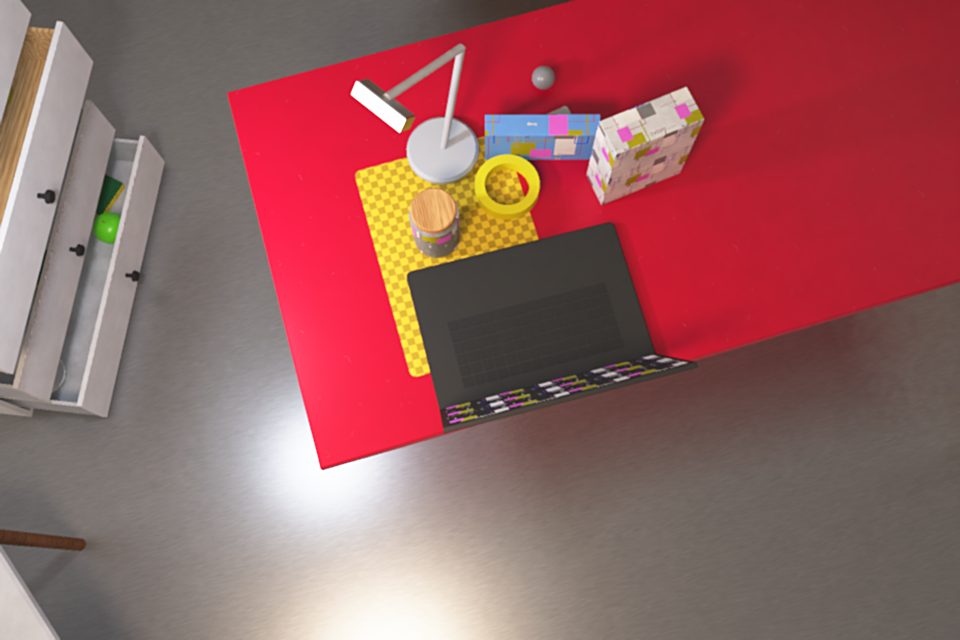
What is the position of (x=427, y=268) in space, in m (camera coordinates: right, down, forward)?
(-0.086, -0.084, 1.525)

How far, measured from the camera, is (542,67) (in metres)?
1.596

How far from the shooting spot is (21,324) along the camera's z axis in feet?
5.789

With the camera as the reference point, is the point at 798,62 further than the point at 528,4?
No

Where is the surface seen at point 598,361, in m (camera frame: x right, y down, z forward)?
(0.188, 0.066, 1.478)

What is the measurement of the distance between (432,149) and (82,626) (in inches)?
54.17

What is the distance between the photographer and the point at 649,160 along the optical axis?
1.463 metres

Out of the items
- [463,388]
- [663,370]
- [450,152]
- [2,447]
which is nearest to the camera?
[663,370]

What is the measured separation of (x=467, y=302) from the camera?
1508mm

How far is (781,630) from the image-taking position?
2.077 meters

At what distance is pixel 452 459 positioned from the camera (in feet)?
7.184

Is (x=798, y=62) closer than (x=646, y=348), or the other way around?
(x=646, y=348)

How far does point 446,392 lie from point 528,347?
0.149m

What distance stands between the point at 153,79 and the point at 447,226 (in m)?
1.417

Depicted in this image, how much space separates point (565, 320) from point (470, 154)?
329mm

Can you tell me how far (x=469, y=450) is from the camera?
219.5 cm

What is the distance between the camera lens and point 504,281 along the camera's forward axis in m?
1.517
